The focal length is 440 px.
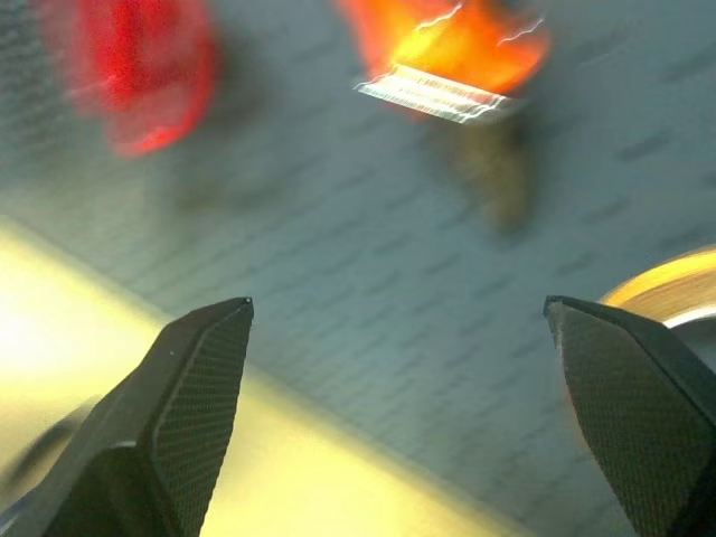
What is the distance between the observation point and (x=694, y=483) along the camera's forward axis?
6.2 cm

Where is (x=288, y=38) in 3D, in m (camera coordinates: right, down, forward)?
(-0.026, -0.091, 0.173)

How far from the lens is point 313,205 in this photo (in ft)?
0.70

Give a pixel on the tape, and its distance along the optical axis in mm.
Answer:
[671, 291], 144 mm

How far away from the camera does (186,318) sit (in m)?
0.08

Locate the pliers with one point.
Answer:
(448, 55)

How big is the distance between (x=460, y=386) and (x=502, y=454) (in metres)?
0.05

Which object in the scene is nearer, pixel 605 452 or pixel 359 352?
pixel 605 452

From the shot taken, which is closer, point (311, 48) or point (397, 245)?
point (311, 48)

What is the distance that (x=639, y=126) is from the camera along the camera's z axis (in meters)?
0.14

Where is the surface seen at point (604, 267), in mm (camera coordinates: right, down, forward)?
(93, 0, 162)

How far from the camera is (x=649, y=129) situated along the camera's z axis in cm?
13.4

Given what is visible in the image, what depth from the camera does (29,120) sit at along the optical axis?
11.80 inches

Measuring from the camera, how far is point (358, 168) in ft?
0.63

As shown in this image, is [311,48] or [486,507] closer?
[311,48]

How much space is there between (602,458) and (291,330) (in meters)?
0.21

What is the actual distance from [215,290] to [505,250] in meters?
0.19

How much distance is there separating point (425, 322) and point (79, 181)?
0.854ft

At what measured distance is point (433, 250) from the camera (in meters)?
0.20
